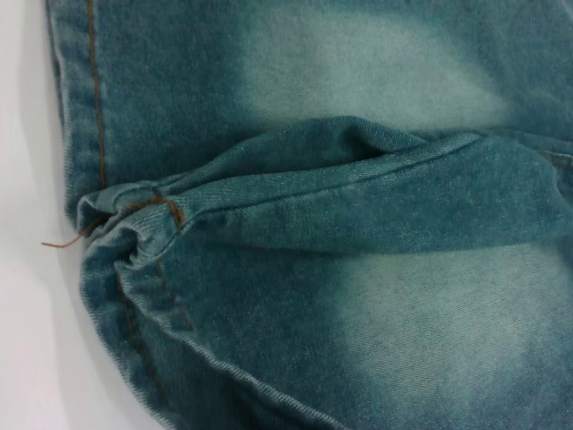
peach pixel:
No peach visible.
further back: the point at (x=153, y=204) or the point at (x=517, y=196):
point at (x=517, y=196)
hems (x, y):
(x=134, y=210)
